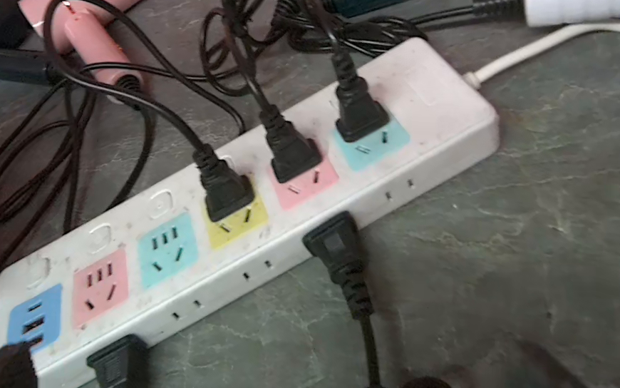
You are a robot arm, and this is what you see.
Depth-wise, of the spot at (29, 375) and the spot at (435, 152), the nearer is the spot at (29, 375).
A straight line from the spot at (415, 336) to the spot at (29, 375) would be 0.174m long.
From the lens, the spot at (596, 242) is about 0.234m away.
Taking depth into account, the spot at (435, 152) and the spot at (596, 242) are 0.077m apart.
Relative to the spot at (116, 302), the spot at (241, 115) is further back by 0.086m.
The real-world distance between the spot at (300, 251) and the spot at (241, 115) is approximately 0.126m.
